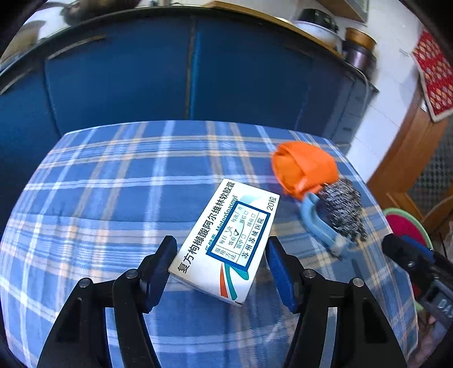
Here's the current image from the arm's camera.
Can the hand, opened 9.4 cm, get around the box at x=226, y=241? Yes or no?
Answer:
Yes.
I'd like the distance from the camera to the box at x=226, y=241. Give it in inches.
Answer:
4.3 in.
